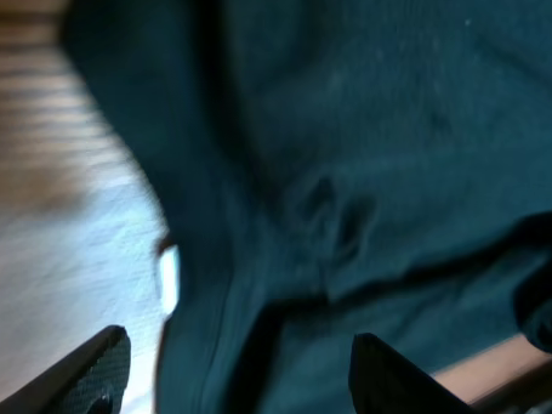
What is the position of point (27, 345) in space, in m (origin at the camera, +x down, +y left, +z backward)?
(0.044, 0.079, -0.118)

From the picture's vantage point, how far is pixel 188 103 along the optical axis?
0.10m

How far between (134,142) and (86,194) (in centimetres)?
2.0

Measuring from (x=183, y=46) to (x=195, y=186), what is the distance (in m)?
0.04

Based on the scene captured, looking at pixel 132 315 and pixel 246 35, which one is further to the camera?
pixel 132 315

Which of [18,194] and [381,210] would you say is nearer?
[18,194]

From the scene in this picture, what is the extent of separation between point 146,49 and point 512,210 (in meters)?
0.17

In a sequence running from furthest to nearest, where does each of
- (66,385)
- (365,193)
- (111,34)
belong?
1. (365,193)
2. (111,34)
3. (66,385)

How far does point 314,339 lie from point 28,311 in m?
0.11

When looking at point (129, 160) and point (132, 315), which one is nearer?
point (129, 160)

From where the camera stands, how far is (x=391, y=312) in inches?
7.45

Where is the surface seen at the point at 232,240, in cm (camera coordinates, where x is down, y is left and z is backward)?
(1.2, 1.5, -13.5)

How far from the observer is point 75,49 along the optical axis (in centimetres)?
8.5

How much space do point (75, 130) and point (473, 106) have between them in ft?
0.42

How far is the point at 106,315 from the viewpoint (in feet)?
0.42

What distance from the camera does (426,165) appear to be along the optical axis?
148mm

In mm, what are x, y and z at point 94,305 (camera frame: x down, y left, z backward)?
(32, 59, -122)

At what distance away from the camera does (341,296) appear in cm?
17.8

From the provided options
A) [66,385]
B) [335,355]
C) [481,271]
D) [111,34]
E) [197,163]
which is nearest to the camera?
[66,385]

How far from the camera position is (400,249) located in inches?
6.62

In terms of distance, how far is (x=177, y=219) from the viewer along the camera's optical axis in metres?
0.12

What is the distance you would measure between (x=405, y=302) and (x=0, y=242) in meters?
0.17

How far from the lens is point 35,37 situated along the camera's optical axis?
0.264 ft
